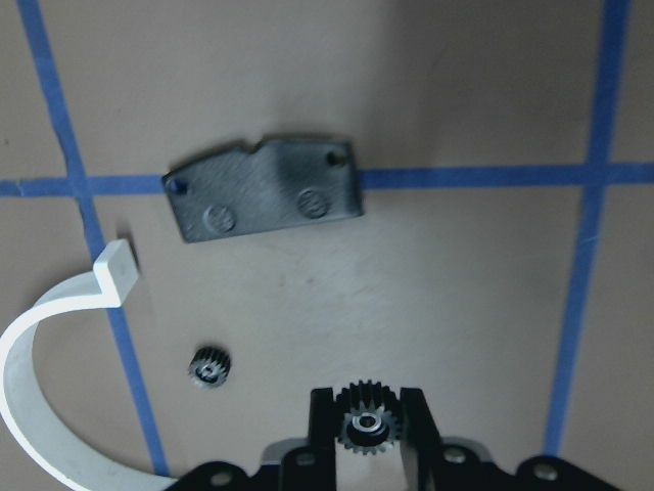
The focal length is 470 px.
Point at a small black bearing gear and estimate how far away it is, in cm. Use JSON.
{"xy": [209, 367], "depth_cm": 25.1}
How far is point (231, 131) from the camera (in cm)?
19.8
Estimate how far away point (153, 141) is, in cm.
20.4
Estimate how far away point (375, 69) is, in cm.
18.3
